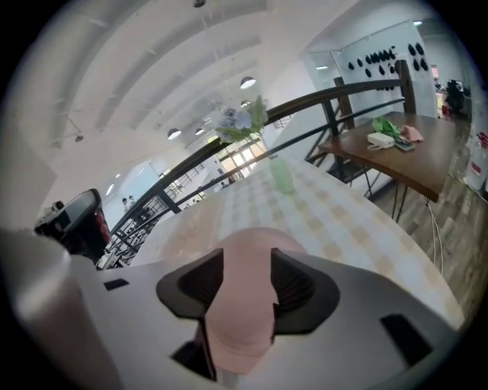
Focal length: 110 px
The z-distance from the camera to the flower vase at (280, 171) is 31.8 cm.
Width-wise, the flower vase at (280, 171) comes in at 5.5 cm.
